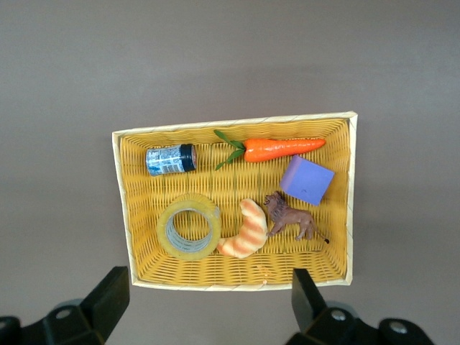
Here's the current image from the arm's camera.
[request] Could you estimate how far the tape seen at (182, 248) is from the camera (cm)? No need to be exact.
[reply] 49 cm
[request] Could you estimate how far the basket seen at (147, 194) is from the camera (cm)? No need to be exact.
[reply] 52 cm
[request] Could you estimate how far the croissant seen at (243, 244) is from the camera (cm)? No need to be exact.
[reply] 50 cm
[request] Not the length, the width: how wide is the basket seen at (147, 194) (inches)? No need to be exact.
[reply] 15 in
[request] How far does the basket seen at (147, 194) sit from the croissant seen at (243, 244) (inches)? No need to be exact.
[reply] 8 in
